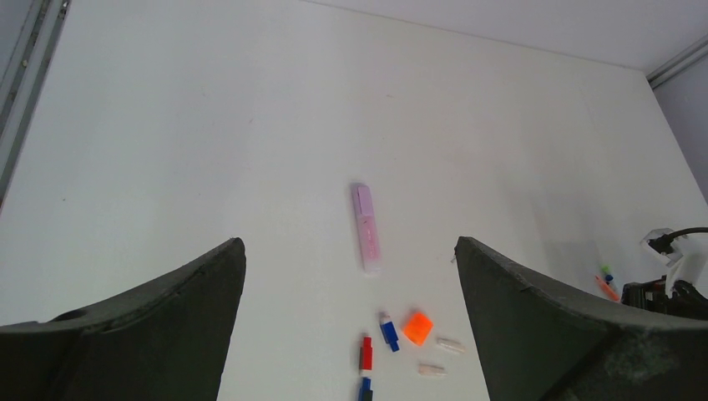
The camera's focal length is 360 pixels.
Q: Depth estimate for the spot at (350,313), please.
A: 16.6 in
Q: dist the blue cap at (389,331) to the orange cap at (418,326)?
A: 1.6 in
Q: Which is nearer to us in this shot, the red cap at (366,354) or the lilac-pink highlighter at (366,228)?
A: The red cap
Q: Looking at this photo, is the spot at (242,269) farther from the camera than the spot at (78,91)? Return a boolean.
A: False
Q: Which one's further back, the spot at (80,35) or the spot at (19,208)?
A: The spot at (80,35)
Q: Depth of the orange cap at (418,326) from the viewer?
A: 17.1 in
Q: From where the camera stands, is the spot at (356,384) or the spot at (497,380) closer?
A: The spot at (497,380)
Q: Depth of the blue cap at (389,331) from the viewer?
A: 16.5 in
